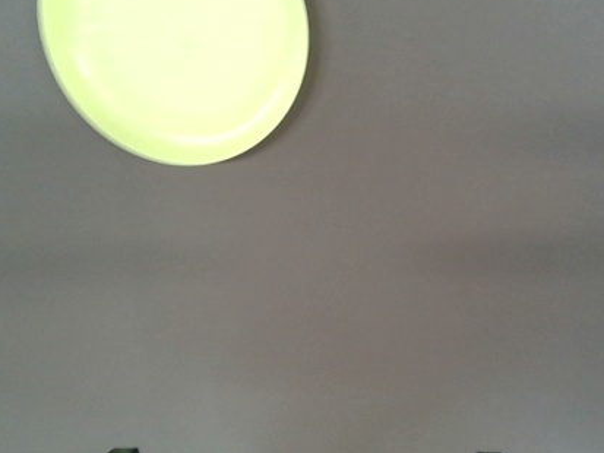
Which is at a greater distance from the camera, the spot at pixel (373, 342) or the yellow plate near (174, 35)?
The spot at pixel (373, 342)

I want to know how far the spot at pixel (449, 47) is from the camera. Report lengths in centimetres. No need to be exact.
Around 41 cm

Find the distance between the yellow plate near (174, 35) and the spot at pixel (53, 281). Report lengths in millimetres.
Around 241 mm

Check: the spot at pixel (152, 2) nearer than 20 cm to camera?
Nope

